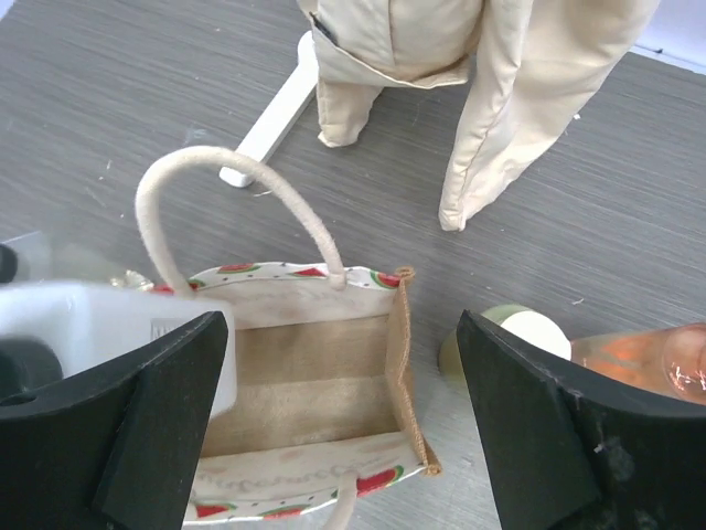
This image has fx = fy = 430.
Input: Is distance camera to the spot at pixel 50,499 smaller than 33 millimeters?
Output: No
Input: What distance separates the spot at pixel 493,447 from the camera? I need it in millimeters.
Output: Close to 115 millimeters.
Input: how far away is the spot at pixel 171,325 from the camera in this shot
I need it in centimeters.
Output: It's roughly 21.2 centimeters from the lens.
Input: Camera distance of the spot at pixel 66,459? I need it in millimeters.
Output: Depth: 67 millimeters.
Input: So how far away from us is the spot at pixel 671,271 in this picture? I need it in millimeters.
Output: Roughly 429 millimeters.
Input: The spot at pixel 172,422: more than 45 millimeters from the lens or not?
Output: Yes
